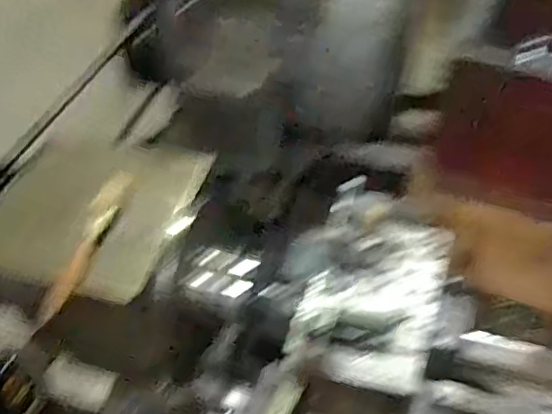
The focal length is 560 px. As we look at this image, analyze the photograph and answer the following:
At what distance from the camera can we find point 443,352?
1.856 ft

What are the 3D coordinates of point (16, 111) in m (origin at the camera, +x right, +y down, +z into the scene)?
(-0.533, -0.185, 1.206)

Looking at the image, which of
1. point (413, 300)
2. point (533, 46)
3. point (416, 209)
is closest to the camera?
point (413, 300)

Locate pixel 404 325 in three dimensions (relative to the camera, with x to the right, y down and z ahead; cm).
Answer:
(11.8, 11.0, 50.4)

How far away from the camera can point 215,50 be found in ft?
2.372

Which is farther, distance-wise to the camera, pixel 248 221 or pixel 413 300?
pixel 248 221

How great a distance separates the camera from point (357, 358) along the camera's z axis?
0.483 metres

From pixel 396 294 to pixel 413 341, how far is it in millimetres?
49

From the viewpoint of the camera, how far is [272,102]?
2.441ft

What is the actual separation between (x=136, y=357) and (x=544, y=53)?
624 millimetres

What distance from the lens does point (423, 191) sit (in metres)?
0.628

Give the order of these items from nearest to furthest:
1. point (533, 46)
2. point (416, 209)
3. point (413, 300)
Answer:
1. point (413, 300)
2. point (416, 209)
3. point (533, 46)

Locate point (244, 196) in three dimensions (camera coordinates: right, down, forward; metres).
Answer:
(-0.042, -0.008, 0.768)

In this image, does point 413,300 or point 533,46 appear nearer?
point 413,300

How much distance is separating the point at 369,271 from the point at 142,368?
342 mm

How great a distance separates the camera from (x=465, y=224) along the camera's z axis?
2.081ft

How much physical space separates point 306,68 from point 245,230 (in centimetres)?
22.2

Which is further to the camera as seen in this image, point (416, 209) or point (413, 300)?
point (416, 209)

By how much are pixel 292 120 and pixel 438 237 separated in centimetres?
29.7

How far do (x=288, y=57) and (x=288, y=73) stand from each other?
0.019 metres

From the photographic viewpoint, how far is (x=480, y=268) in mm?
782

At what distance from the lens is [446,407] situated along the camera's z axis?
0.494 meters

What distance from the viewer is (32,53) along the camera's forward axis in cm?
119.5
